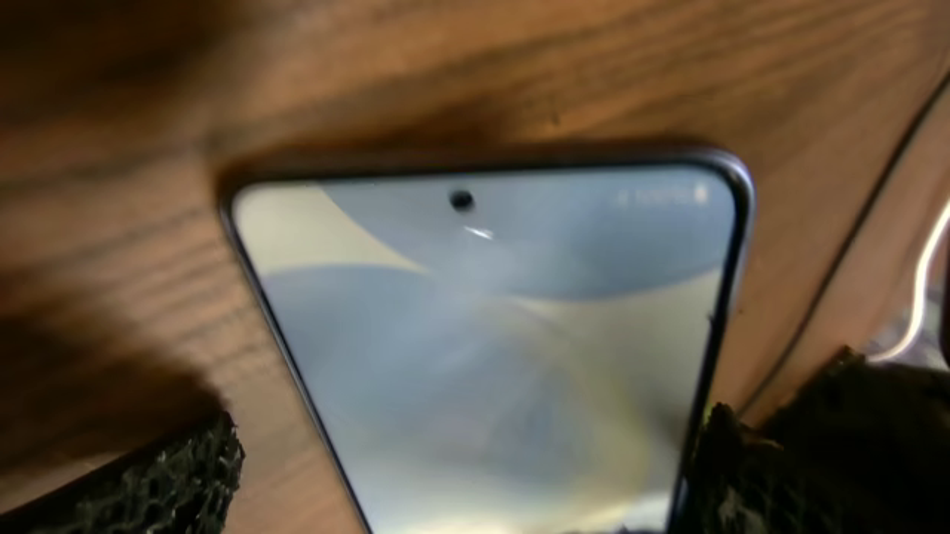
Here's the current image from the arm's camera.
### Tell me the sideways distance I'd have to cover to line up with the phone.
0.004 m right

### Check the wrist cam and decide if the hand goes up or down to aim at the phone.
up

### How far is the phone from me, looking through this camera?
0.075 m

